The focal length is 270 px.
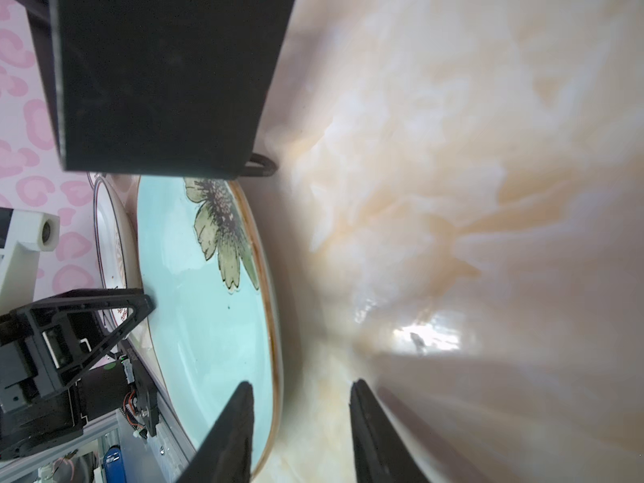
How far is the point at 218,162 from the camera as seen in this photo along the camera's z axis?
0.300 feet

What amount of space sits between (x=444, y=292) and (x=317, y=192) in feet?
0.185

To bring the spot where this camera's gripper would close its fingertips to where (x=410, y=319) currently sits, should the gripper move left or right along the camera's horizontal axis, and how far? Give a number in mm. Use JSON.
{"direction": "right", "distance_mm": 36}

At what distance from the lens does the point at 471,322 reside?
0.078 metres

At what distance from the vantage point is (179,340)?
0.216 metres

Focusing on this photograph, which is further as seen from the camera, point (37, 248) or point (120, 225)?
point (120, 225)

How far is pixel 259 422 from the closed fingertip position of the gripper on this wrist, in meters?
0.057

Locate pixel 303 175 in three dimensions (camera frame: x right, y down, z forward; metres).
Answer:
(-0.008, -0.026, 0.113)

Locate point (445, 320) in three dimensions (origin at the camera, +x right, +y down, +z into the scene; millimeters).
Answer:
(36, 21, 82)

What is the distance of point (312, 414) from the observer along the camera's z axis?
0.419 feet

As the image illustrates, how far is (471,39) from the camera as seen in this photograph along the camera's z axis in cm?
7.0

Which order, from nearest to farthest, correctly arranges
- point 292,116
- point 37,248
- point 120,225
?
point 292,116 → point 37,248 → point 120,225

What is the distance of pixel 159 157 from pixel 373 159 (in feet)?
0.224

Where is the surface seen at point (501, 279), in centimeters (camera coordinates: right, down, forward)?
(4.5, 0.9, 7.2)

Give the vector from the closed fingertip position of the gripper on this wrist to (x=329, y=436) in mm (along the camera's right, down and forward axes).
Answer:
(11, 31, 27)

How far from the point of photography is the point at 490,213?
0.072m

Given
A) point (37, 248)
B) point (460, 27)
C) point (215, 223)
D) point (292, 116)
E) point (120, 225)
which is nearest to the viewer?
point (460, 27)

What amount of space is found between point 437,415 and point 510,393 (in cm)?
2.3

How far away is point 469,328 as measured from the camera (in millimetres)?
78

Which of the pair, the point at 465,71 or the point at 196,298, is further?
the point at 196,298

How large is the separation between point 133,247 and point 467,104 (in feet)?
1.079

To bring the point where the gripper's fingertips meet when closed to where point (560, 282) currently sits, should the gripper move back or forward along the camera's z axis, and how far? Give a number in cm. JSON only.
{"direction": "back", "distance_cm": 3.0}

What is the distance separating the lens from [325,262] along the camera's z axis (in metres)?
0.111

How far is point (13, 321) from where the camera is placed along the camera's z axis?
179mm

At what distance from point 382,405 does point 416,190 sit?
2.84 inches

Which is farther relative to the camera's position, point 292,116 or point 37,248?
point 37,248

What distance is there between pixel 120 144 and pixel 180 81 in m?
0.023
